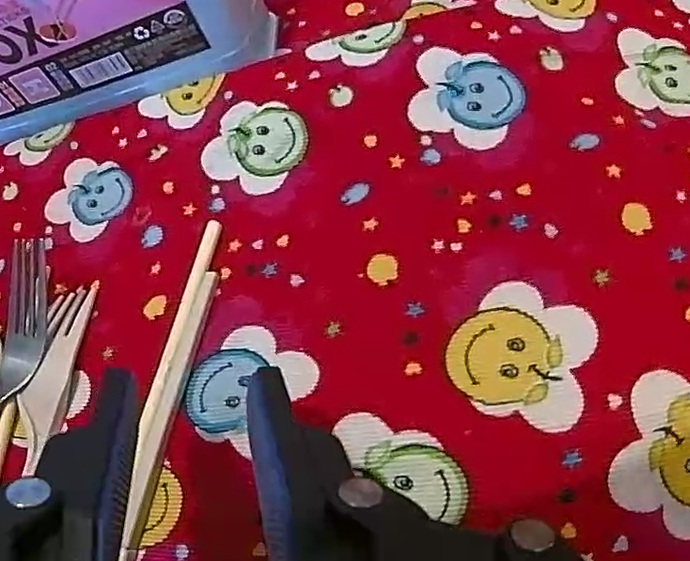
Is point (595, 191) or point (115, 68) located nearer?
point (595, 191)

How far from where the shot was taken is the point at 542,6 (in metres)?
0.19

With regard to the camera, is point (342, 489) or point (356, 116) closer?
point (342, 489)

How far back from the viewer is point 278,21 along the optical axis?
0.26 metres

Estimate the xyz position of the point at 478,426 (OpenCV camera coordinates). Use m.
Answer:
(0.033, 0.035, 0.134)

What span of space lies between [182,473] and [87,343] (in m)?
0.06

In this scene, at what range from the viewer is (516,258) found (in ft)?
0.50

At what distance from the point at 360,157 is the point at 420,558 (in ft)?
0.45

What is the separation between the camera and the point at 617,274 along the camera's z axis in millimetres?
141

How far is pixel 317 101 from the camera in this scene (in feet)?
0.65

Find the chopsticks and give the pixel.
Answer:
(179,349)

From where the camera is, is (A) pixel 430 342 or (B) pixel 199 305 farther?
(B) pixel 199 305

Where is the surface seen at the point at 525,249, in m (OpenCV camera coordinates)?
(0.050, -0.008, 0.153)

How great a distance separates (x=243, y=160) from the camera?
0.640 ft

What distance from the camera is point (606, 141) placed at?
0.533 ft

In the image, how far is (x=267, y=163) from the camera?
0.633 ft

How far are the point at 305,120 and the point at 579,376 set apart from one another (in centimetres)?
12.3

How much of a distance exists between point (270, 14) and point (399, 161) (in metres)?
0.12
